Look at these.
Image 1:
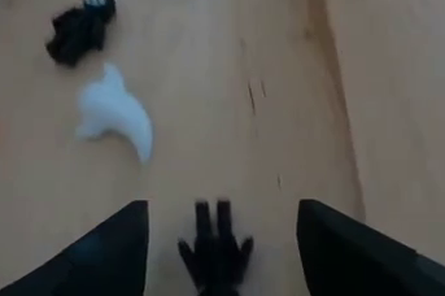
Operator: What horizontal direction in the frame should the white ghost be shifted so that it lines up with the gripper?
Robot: right
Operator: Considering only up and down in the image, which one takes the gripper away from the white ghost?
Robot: down
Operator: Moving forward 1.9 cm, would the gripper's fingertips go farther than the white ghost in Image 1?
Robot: No
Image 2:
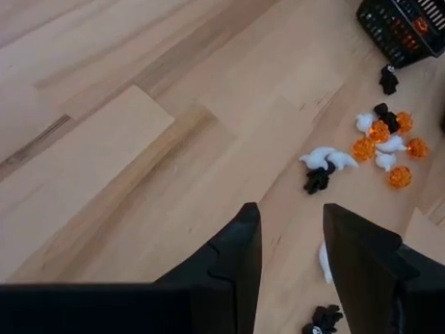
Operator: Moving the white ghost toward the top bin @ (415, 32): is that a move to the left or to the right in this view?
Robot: right
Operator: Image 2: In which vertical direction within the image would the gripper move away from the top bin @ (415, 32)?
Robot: down
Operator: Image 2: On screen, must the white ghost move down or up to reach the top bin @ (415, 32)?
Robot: up
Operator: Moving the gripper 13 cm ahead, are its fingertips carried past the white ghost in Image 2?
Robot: No
